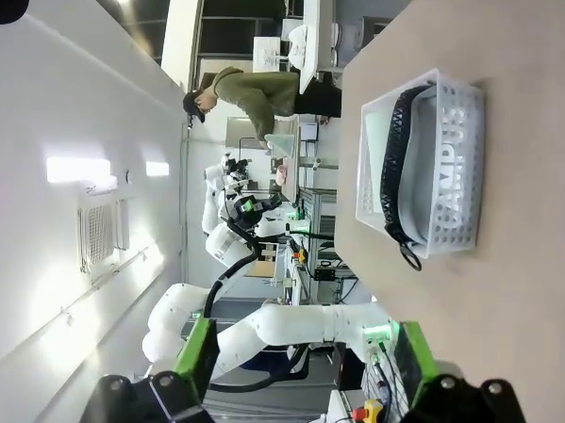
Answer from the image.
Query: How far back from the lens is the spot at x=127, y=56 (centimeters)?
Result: It's 311 centimeters away.
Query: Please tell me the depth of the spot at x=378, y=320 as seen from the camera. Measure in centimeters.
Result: Roughly 90 centimeters.
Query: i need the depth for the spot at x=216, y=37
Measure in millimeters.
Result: It's 5322 millimeters away.
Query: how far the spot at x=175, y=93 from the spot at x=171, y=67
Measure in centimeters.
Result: Approximately 77 centimeters.
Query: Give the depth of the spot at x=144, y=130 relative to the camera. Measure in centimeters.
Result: Approximately 389 centimeters.
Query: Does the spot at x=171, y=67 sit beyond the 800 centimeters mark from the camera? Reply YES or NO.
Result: NO
